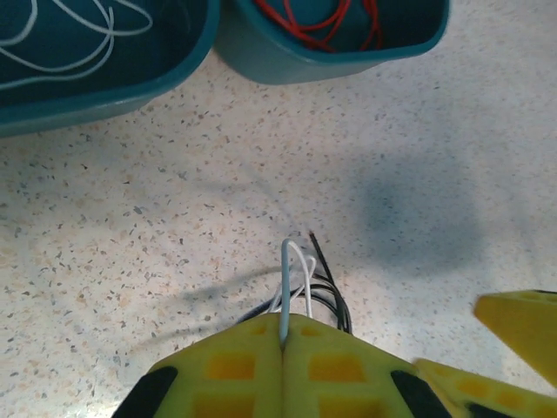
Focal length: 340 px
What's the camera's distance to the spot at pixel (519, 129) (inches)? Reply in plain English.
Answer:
The distance from the camera to the spot at pixel (519, 129) is 14.9 inches.
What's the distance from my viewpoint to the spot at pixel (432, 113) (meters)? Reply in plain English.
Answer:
From where the picture was taken, the spot at pixel (432, 113) is about 0.307 meters away.
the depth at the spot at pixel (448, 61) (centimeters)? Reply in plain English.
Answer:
Seen from the camera, the spot at pixel (448, 61) lies at a depth of 32.4 centimeters.
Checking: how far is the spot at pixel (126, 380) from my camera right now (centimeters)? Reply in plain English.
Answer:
The distance between the lens and the spot at pixel (126, 380) is 17.7 centimeters.
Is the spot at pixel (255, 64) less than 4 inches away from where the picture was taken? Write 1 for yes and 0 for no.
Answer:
0
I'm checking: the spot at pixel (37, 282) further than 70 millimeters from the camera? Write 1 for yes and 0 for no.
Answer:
1
